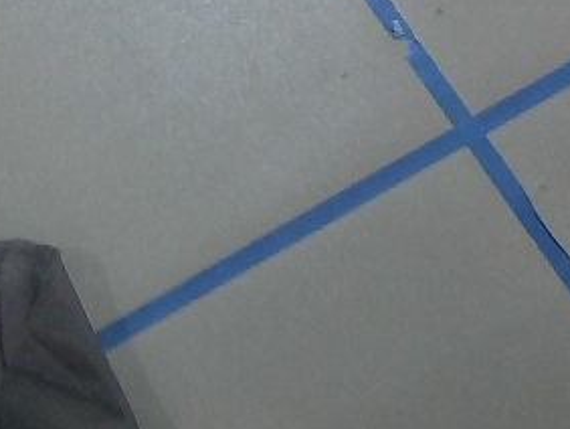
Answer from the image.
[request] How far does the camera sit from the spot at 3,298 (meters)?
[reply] 0.406m
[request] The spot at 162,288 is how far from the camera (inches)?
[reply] 16.0in
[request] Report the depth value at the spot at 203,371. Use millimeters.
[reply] 395mm
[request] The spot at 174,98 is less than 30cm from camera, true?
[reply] No
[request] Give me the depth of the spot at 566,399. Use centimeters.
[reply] 38.9cm
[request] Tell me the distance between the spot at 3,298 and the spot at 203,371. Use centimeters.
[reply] 9.4cm
